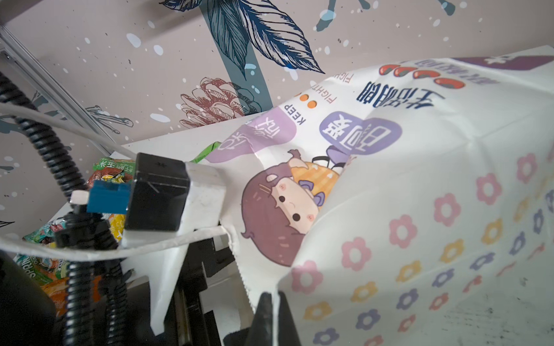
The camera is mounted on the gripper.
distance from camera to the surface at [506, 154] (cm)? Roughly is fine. Approximately 11 cm
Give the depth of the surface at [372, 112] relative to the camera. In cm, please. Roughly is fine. Approximately 18 cm
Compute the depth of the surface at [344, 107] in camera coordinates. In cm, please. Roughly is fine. Approximately 20 cm
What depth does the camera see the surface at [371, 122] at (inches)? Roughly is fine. Approximately 6 in
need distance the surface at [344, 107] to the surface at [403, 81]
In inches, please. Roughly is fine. Approximately 2 in
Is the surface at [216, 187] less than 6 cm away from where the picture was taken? No
